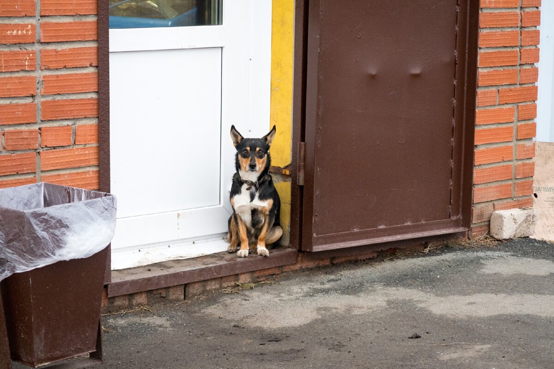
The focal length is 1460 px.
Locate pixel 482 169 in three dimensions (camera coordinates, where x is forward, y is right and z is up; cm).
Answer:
(1224, 172, 13)

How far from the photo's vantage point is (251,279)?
10.4 m

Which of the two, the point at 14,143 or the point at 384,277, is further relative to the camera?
the point at 384,277

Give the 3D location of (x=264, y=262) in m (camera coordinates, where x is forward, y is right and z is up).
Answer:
(10.44, -0.09, -0.56)

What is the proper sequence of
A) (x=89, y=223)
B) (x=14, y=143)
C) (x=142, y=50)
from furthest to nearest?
(x=142, y=50), (x=14, y=143), (x=89, y=223)

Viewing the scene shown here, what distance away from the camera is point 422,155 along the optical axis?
11539mm

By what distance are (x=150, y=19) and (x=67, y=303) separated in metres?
3.78

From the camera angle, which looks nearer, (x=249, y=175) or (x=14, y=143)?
(x=14, y=143)

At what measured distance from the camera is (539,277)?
35.7 ft

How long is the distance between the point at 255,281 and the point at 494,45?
121 inches

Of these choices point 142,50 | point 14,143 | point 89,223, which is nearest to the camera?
point 89,223

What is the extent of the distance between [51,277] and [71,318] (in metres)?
0.31

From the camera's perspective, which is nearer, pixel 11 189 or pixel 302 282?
pixel 11 189

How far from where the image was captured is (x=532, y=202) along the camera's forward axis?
1320 cm

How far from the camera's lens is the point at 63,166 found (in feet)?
27.6

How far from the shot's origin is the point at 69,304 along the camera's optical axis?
6.56 m

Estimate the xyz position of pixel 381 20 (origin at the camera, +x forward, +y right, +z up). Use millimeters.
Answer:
(10734, 766, 1207)

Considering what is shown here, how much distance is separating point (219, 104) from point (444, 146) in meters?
2.09

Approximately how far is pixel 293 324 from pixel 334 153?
2.00m

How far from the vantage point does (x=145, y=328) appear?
28.6 feet

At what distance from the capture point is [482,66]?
39.0 feet

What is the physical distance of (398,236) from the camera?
11.5 m

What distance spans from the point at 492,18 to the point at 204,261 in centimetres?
347
